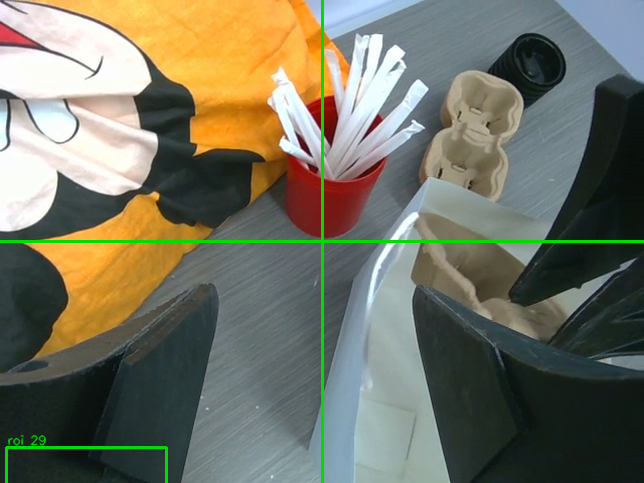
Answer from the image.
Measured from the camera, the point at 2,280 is 32.4 cm away.
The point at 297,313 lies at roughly 48.9 cm from the camera.
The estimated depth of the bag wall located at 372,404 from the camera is 46.2 cm.
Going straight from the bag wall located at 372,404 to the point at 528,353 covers 41.5 cm.
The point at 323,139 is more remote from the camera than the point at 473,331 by 34.8 cm.
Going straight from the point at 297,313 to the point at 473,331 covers 40.5 cm.
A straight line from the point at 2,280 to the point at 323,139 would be 32.7 cm long.
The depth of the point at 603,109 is 17.4 cm.
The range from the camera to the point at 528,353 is 8.1 cm.
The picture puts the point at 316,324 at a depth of 48.6 cm.
